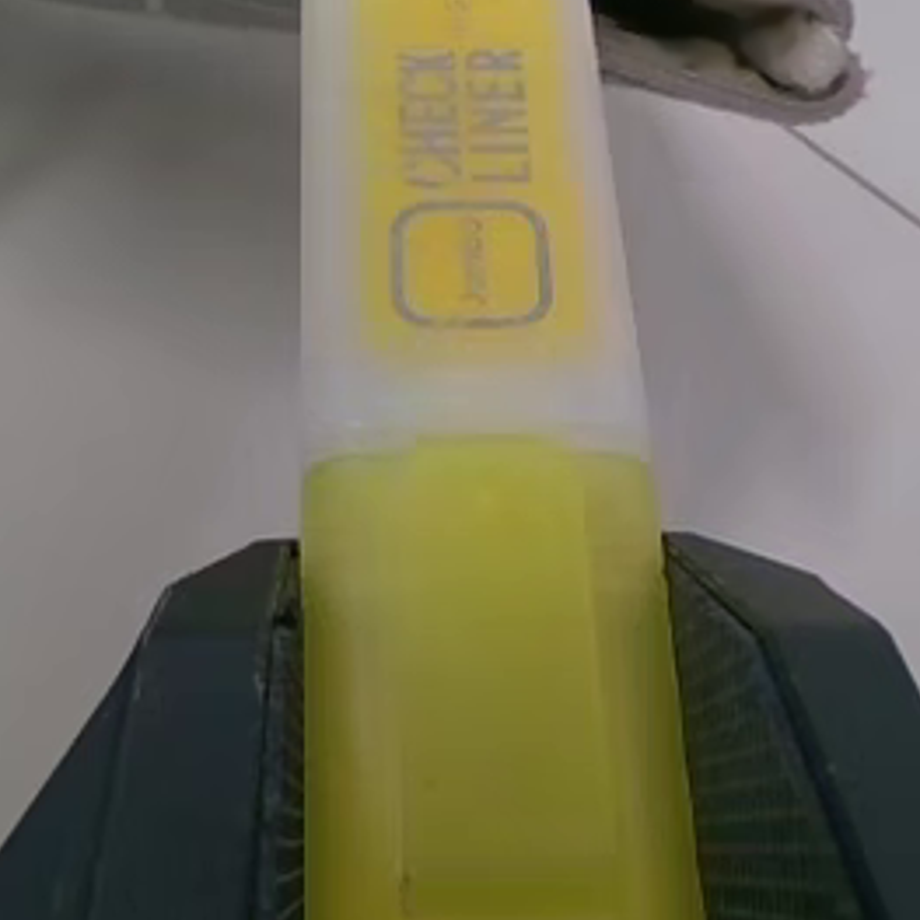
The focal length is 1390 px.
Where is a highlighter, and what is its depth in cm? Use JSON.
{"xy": [494, 767], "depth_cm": 8.4}
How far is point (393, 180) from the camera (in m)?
0.109
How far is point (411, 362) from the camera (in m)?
0.100
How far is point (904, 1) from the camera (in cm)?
34.5
